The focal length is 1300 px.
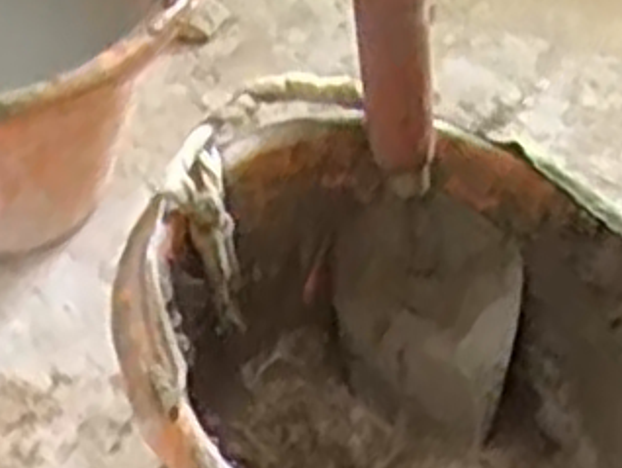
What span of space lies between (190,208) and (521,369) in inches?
7.35

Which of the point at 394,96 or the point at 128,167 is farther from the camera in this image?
the point at 128,167

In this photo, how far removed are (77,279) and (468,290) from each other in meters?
0.23

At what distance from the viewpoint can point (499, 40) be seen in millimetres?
930

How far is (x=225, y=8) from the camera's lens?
0.91 m

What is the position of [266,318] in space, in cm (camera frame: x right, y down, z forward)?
(-2.2, 4.2, 65.1)

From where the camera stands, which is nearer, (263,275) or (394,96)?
(394,96)

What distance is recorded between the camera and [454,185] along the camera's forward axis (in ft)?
2.07

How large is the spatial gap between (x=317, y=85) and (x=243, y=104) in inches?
1.41

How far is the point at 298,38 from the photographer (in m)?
0.89

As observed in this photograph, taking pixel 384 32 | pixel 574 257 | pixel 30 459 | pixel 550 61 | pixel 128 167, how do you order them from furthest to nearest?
pixel 550 61 > pixel 128 167 > pixel 30 459 > pixel 574 257 > pixel 384 32

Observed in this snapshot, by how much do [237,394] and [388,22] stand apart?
208mm

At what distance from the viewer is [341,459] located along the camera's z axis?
2.157ft

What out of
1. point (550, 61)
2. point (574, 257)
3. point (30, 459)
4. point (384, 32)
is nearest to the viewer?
point (384, 32)

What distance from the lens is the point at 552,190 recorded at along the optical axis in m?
0.60

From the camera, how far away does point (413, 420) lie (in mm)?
654

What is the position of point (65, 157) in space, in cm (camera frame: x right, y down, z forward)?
(-13.1, -4.1, 68.9)

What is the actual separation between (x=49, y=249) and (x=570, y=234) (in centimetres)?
31.2

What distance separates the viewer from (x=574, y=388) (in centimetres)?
61.6

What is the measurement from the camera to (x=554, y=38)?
0.93 m

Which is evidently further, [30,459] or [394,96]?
[30,459]

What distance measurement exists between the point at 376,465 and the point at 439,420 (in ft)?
0.13

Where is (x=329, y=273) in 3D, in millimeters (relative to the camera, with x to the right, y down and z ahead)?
(9, 19, 650)
